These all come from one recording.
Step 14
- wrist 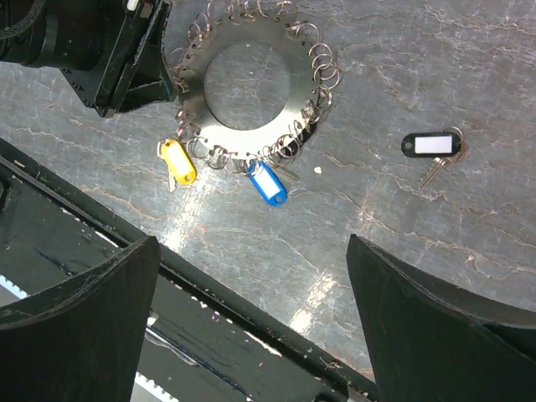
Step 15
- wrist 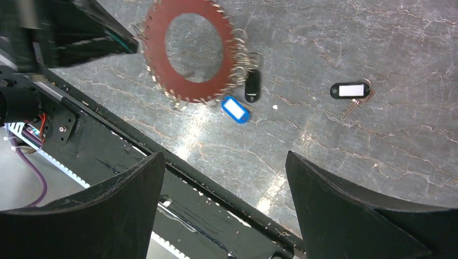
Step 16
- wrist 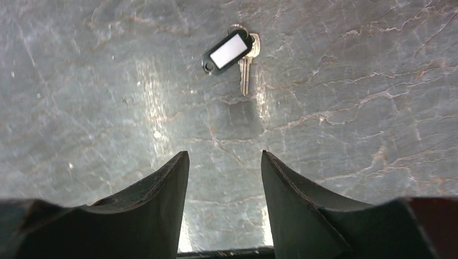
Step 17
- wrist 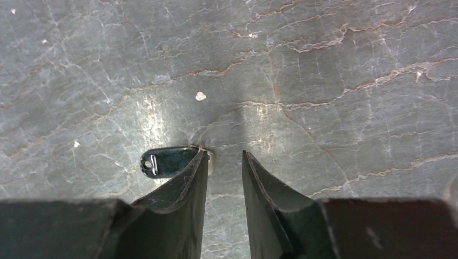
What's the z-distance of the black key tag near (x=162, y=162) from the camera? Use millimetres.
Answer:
roughly 170 millimeters
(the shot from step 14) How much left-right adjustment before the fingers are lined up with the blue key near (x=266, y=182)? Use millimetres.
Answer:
right 12 millimeters
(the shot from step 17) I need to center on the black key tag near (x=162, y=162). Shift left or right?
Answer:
left
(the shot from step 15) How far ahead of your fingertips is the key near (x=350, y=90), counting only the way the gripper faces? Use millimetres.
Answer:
roughly 154 millimeters
